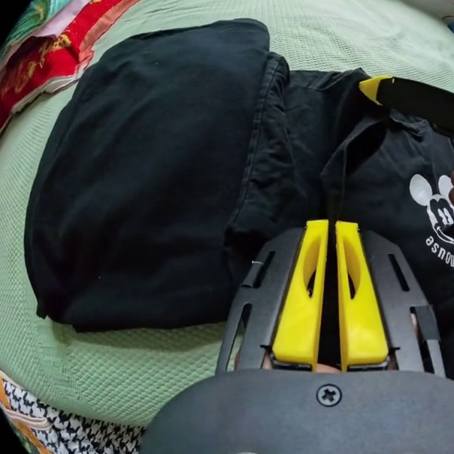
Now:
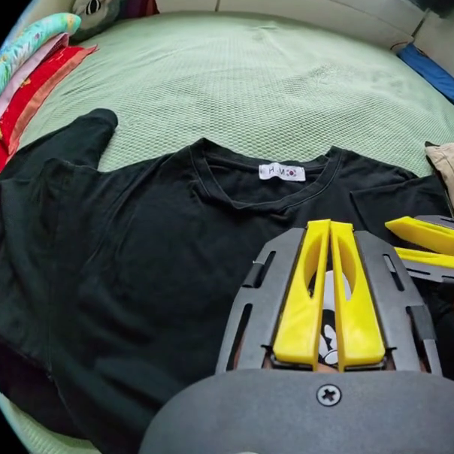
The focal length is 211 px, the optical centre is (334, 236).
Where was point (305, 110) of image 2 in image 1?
[409, 67]
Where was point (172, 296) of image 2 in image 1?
[362, 166]
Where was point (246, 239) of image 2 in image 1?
[399, 143]
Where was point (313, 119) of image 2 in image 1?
[415, 75]
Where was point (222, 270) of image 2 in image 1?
[390, 157]
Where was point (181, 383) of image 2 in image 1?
[371, 228]
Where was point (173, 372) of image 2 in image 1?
[365, 219]
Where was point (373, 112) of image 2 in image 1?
[448, 79]
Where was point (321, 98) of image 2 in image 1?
[413, 59]
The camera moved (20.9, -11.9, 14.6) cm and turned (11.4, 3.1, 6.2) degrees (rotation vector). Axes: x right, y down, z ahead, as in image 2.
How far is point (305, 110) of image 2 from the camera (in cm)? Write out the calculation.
Same point in image 1: (409, 67)
Lens distortion: too large to triangulate
Depth ≈ 43.7 cm
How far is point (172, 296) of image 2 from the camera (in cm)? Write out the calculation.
Same point in image 1: (362, 166)
Lens distortion: too large to triangulate
Depth ≈ 20.1 cm
